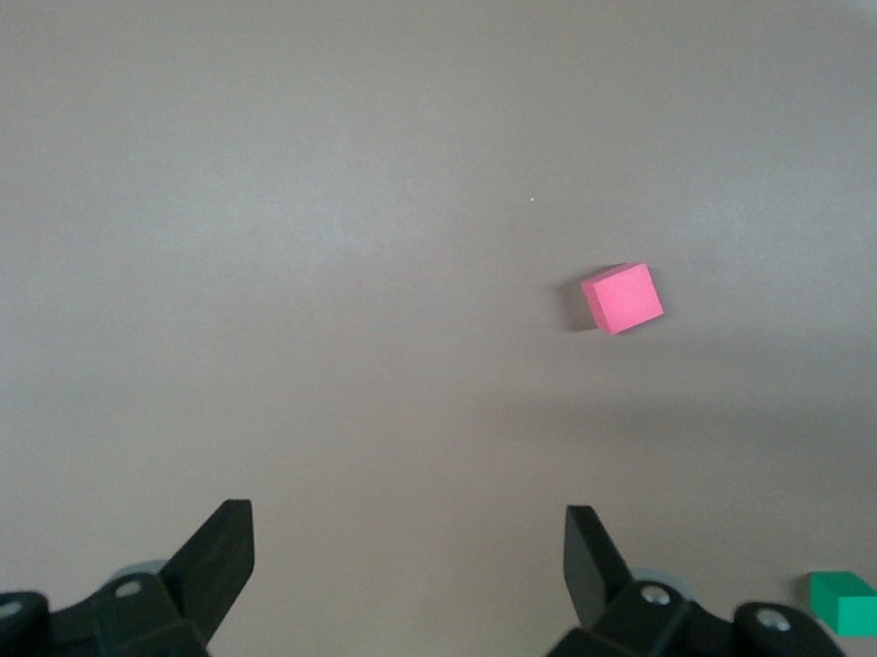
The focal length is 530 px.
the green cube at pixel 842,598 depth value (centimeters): 60.6
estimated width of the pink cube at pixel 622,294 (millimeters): 70
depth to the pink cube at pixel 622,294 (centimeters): 56.7
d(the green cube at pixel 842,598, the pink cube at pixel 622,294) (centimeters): 43.8
